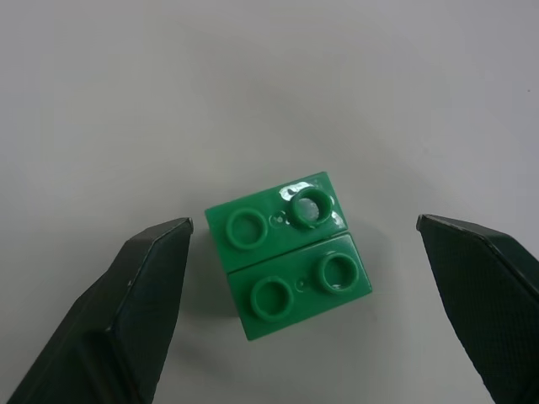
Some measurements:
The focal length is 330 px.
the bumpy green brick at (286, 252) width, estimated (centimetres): 1.9
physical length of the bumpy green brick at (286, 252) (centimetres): 3.7
